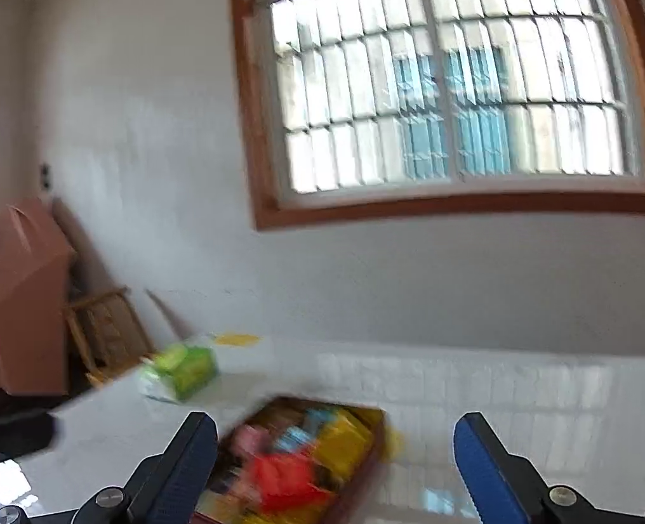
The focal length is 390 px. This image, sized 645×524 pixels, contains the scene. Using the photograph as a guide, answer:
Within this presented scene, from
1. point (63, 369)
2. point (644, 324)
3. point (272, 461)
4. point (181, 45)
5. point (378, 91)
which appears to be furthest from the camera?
point (63, 369)

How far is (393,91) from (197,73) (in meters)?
0.848

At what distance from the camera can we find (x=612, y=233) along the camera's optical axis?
0.958 metres

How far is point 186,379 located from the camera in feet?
2.128

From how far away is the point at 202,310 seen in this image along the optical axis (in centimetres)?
174.3

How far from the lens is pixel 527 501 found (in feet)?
0.227

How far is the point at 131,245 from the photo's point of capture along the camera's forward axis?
6.266 feet

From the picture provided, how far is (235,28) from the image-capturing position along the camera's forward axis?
1397mm

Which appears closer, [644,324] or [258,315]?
[644,324]

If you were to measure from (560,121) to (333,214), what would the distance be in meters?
0.900

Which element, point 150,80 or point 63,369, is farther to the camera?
point 63,369

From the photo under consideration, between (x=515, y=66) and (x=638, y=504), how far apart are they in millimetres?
1387

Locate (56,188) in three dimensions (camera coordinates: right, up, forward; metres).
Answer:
(-1.842, 0.573, 2.240)

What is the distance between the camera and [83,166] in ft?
6.669

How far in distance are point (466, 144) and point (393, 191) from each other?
328 mm

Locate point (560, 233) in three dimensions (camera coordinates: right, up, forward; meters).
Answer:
(0.724, 0.108, 1.040)

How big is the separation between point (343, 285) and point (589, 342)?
0.882 metres

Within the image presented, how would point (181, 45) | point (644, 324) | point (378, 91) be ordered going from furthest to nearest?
1. point (181, 45)
2. point (378, 91)
3. point (644, 324)

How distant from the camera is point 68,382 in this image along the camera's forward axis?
1932mm

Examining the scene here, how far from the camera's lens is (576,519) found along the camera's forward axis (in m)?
0.058

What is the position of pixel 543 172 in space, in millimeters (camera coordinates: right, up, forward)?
(759, 333, 1184)

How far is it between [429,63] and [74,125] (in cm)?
209.0

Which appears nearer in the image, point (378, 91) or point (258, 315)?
point (378, 91)
